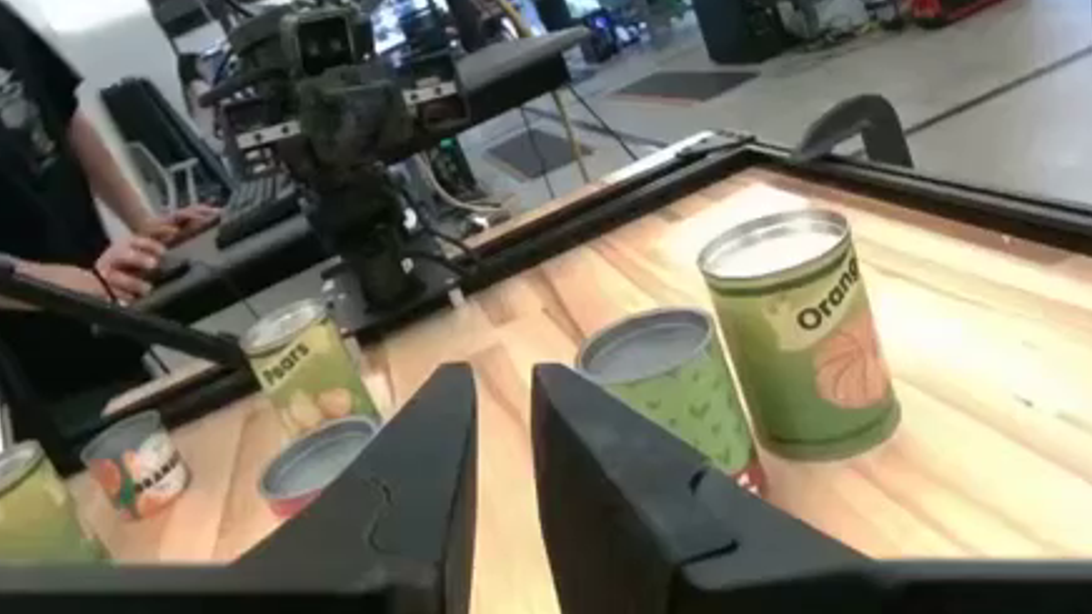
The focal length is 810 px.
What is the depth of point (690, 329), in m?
0.37
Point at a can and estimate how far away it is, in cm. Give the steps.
Pixel: (777, 264)
Endpoints: (766, 216), (832, 457)
Apparent span = √((832 - 766)² + (457 - 216)²) = 250 px
True span ≈ 11.6 cm
Distance = focal length · true span / apparent span = 810 · 11.6 / 250 = 37.6 cm
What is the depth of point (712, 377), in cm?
34.4
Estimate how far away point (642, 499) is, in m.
0.07
